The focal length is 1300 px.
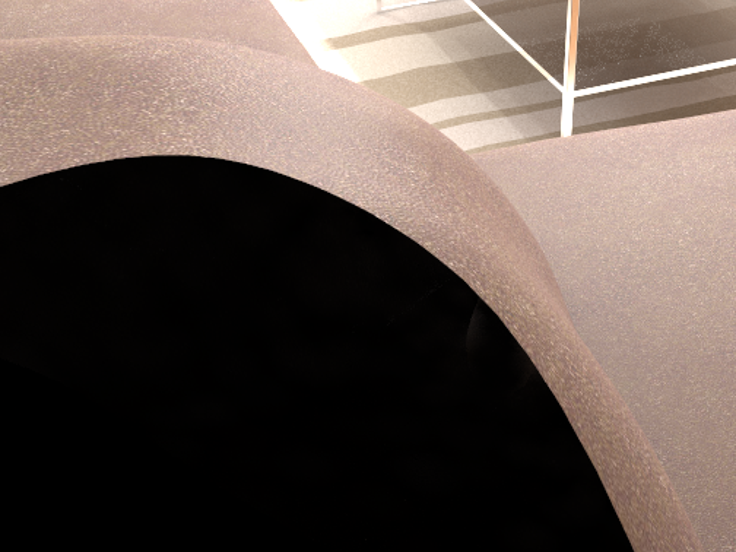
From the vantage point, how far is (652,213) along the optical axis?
1490 mm

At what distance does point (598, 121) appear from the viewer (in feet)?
9.48

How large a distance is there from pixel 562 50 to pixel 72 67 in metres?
1.68

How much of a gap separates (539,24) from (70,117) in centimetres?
187

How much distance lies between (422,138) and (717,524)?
1.35 feet

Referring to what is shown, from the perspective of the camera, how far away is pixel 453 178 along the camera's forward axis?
1.07 meters

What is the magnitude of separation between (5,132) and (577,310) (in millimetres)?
623

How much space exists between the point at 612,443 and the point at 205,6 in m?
1.37

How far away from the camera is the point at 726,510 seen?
3.60 feet

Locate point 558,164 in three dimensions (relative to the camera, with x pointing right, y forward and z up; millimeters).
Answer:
(238, 1630, 139)

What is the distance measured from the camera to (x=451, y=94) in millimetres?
3033

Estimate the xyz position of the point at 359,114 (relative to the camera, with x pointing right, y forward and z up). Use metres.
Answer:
(-0.01, 1.07, 0.13)

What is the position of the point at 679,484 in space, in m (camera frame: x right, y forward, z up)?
(0.27, 1.12, -0.18)

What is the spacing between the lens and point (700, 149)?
1.65m

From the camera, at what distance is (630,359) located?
1.26m

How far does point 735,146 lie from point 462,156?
0.61m

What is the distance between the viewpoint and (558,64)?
2.54 meters

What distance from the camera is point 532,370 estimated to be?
1252 millimetres
